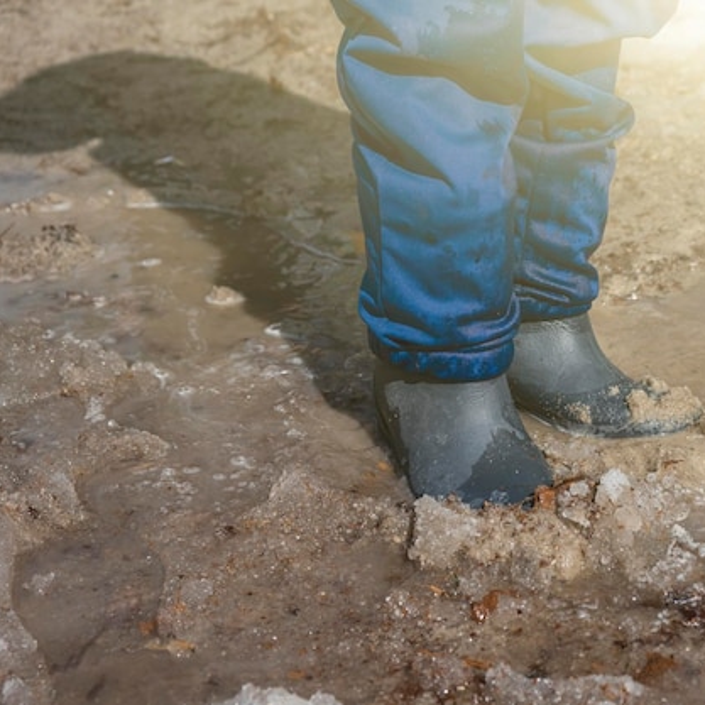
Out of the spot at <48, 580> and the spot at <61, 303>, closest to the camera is the spot at <48, 580>.
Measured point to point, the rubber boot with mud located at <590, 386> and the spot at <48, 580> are 0.45 meters apart.
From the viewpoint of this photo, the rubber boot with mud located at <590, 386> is 1.48 meters away.
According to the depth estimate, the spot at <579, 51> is 1.41 meters from the camera.
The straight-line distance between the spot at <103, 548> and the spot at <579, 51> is 0.51 meters.
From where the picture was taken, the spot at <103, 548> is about 1.33 meters away.
